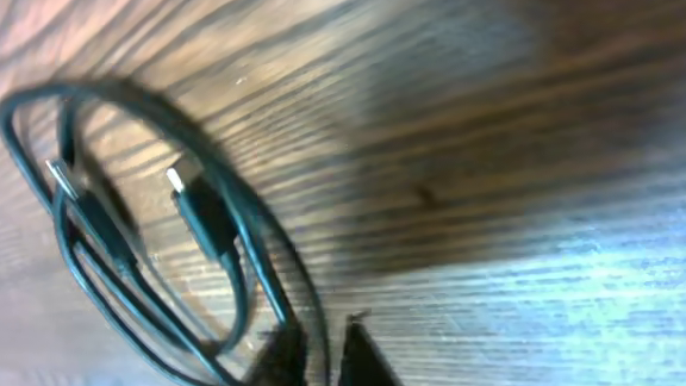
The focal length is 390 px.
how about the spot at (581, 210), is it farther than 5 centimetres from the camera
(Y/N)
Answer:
Y
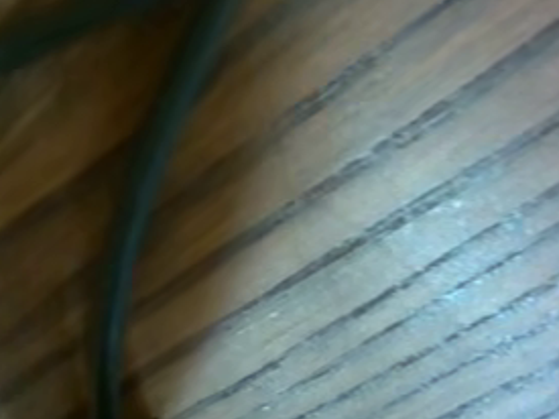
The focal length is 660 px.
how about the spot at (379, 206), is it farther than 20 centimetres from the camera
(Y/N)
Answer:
N
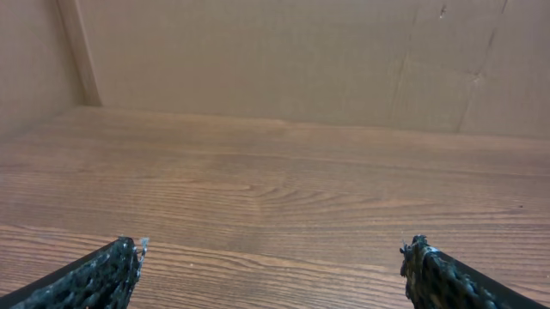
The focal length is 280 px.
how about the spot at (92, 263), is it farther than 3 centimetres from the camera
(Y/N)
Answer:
Y
